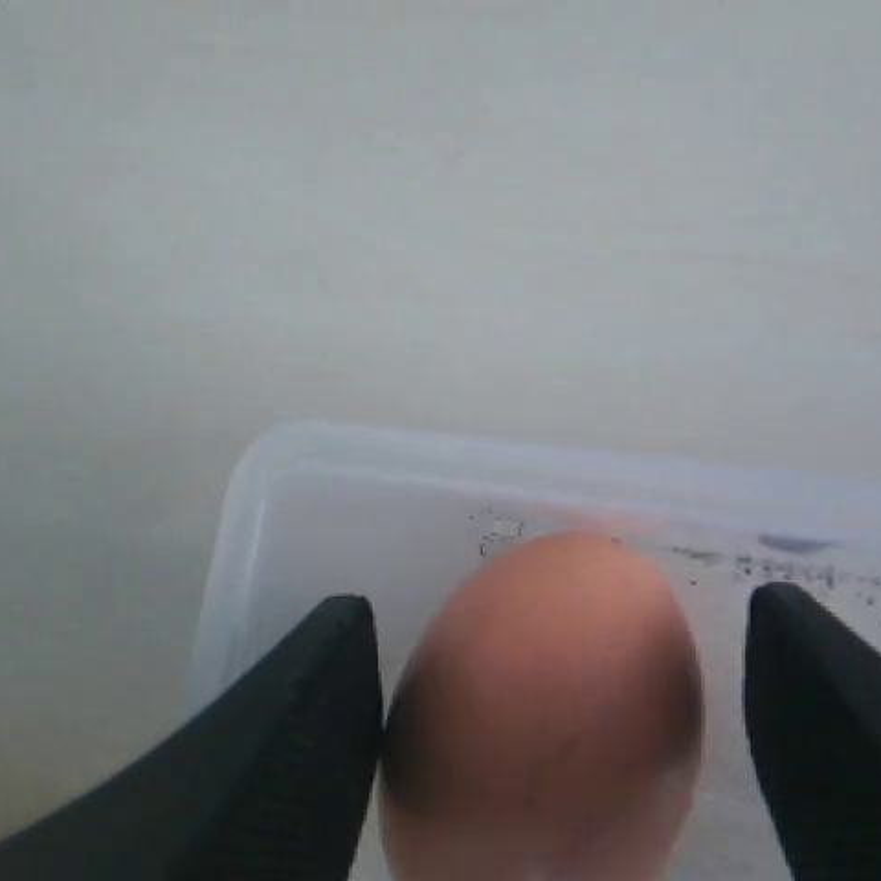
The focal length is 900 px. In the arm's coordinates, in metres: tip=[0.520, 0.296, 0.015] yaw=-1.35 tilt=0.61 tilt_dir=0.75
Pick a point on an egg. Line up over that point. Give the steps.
Egg: pixel (544, 705)
Where the gripper would land: (561, 660)
Offset right in the image ≈ 0.004 m
Offset up in the image ≈ -0.004 m
Image right, in the arm's axes = (cos(yaw), sin(yaw)) = (cos(-1.35), sin(-1.35)) = (0.219, -0.976)
Image up, in the arm's axes = (-sin(yaw), cos(yaw)) = (0.976, 0.219)
Move = offset right × image right + offset up × image up = 0.004 × (0.219, -0.976) + (-0.004) × (0.976, 0.219) = (-0.003, -0.005) m
New position = tip + move = (0.520, 0.296) + (-0.003, -0.005) = (0.517, 0.291) m
Length of the move = √((-0.003)² + (-0.005)²) = 0.006 m
Lined up to begin with (within 0.02 m)? 0.006 < 0.02, so yes
